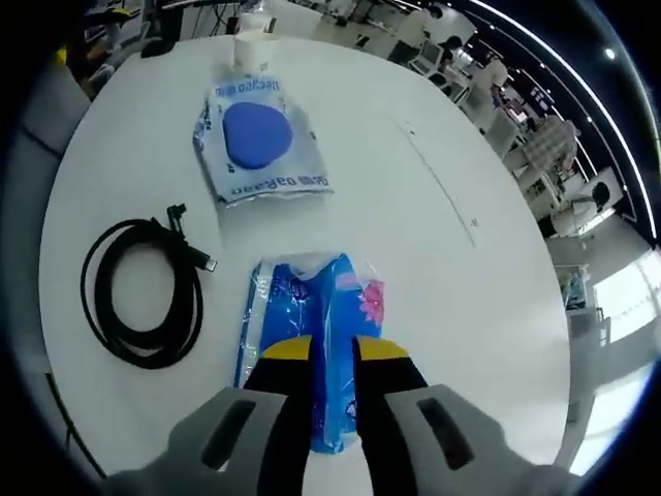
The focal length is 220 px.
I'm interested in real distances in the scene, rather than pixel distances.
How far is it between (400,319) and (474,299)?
0.439ft

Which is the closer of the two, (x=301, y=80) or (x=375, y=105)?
(x=301, y=80)

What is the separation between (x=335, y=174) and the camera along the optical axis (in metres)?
0.231

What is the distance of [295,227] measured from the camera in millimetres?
187

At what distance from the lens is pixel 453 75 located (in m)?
1.952

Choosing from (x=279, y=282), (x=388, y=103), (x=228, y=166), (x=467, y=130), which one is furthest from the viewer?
(x=467, y=130)

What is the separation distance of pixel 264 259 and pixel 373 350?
0.110 meters

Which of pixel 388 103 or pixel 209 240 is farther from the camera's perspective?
pixel 388 103

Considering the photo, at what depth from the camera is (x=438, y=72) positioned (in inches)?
71.50

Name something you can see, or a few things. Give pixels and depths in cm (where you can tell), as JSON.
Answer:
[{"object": "blue packet", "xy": [310, 331]}, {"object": "white rounded tabletop", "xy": [434, 258], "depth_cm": 23.6}, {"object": "blue disc", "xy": [253, 145], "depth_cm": 19.3}, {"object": "coiled black cable", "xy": [139, 305]}]

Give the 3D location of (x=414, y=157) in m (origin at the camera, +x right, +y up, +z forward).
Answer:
(0.128, 0.139, 0.316)

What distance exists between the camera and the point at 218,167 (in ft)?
0.559

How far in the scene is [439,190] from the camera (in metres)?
0.302

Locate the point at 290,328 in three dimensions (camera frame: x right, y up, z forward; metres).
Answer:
(-0.028, -0.054, 0.132)

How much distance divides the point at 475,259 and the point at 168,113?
47.0cm

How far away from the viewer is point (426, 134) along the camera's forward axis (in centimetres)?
38.1

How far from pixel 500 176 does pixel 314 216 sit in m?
0.654

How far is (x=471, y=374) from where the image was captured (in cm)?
19.1
